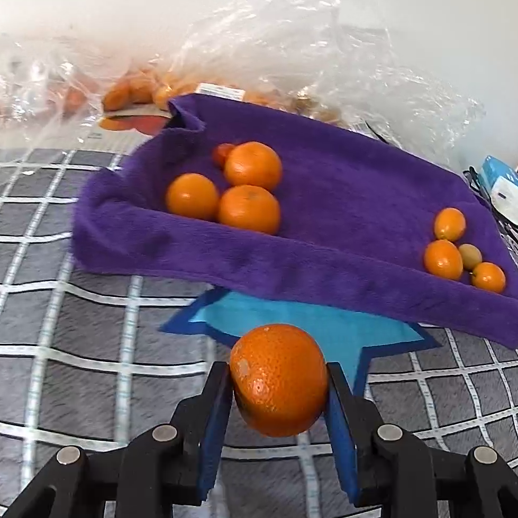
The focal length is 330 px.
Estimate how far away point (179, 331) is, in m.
0.158
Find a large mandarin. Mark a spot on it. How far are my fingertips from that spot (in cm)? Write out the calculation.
Where the fingertips would meet: pixel (275, 373), depth ≈ 13.1 cm
Large mandarin: pixel (278, 379), depth ≈ 9.6 cm
Forward = object depth - fingertip depth = 9.6 - 13.1 = -3.5 cm
Right of the fingertips ≈ 0.1 cm
Down from the fingertips ≈ -0.7 cm
Total distance = √(forward² + right² + down²) = √((-3.5)² + 0.1² + (-0.7)²) = 3.6 cm
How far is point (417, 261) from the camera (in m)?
0.248
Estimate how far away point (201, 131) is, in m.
0.240
